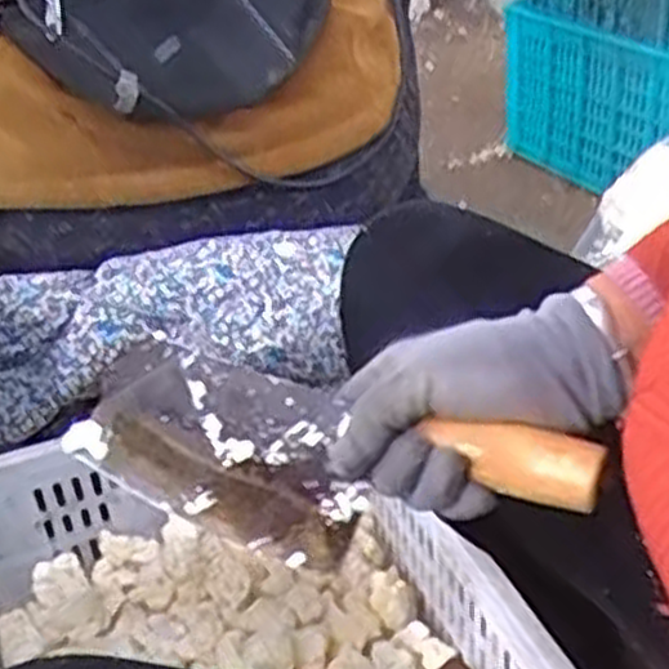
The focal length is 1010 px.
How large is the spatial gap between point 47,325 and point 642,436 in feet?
2.080

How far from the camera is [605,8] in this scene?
1620 mm

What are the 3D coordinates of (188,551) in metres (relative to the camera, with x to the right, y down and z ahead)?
(-0.121, 0.179, 0.837)

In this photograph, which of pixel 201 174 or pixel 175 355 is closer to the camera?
pixel 175 355

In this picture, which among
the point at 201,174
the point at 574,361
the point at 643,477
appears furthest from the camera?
the point at 201,174

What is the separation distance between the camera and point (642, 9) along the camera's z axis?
61.41 inches

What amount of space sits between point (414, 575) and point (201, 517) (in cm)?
34.3

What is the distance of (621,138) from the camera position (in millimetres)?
1656

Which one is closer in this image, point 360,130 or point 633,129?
point 360,130

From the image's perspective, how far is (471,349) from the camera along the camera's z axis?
44.3 centimetres

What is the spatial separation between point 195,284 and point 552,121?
1.167 metres

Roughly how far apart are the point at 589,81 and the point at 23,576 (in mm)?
1249

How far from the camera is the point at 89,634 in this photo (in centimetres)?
79.2

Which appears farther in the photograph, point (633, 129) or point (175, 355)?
point (633, 129)

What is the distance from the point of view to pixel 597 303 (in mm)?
454

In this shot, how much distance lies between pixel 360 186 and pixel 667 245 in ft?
1.530

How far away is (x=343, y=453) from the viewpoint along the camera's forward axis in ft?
1.509

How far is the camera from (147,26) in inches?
28.74

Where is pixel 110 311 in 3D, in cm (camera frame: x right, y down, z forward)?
(-17.4, -1.8, 78.0)

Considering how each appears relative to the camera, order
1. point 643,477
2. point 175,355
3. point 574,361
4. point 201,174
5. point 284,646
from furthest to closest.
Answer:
point 201,174 > point 284,646 > point 175,355 > point 574,361 > point 643,477

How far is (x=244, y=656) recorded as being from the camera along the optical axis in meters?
0.726

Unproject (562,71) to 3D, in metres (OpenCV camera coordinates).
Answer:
(0.391, -0.451, 1.732)

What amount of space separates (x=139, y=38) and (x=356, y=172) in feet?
0.766
